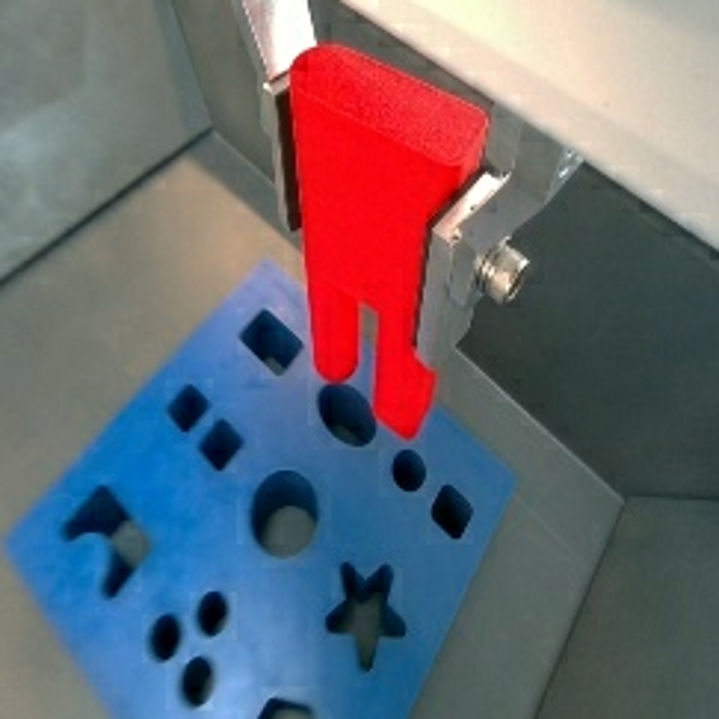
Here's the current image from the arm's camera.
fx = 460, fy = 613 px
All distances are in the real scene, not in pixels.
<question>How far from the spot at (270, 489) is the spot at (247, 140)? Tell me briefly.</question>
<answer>Just about 30.0 centimeters.</answer>
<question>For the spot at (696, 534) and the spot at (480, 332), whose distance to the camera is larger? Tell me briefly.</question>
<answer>The more distant is the spot at (480, 332).</answer>
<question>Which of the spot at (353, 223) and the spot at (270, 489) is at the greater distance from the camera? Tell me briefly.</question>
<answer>the spot at (270, 489)</answer>
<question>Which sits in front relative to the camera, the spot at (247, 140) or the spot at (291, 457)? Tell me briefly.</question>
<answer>The spot at (291, 457) is closest.</answer>
